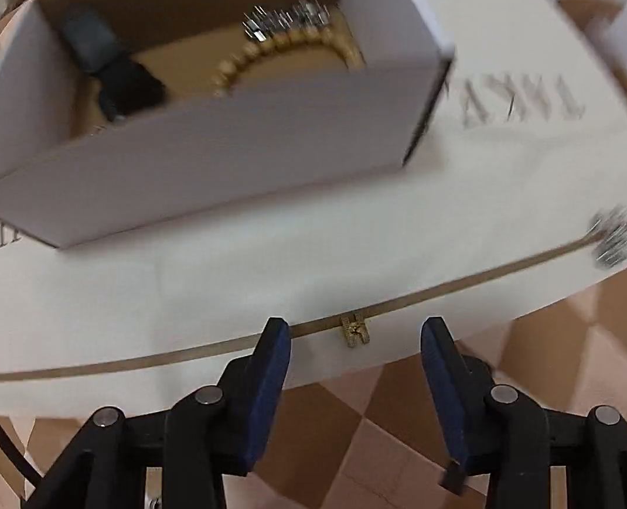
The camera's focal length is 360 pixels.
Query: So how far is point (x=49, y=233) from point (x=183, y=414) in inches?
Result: 4.6 inches
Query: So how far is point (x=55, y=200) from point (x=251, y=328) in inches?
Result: 3.7 inches
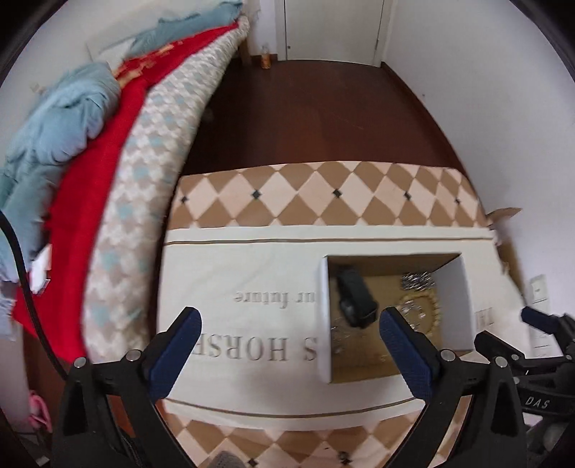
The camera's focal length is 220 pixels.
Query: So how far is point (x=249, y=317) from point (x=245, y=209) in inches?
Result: 6.0 inches
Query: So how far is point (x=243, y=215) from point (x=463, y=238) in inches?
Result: 14.3 inches
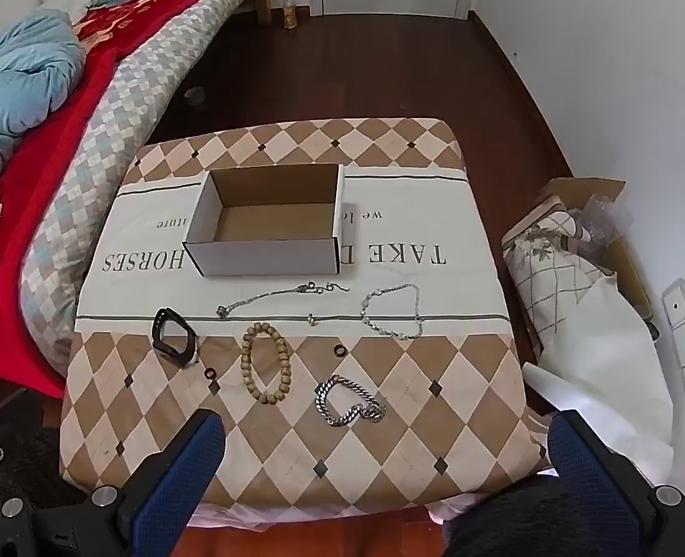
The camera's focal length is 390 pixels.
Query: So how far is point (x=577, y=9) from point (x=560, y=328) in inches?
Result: 40.7 inches
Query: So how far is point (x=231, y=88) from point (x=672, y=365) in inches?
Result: 72.6 inches
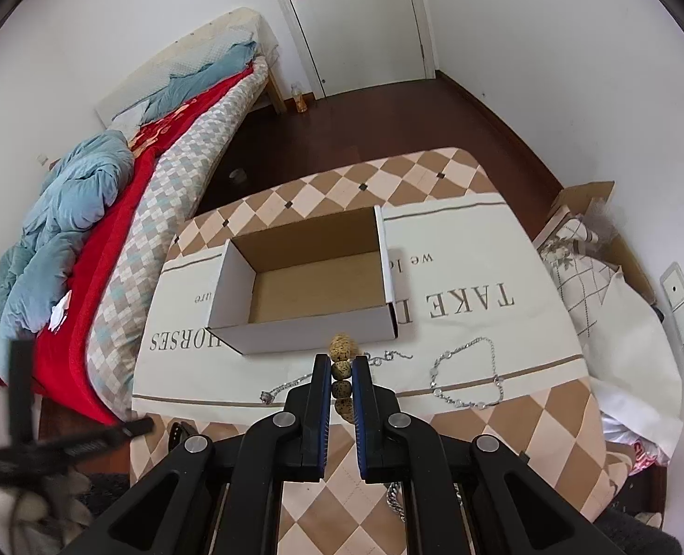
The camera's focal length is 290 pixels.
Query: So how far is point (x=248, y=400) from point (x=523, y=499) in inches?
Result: 11.4 inches
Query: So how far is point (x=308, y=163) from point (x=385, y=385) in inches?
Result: 51.3 inches
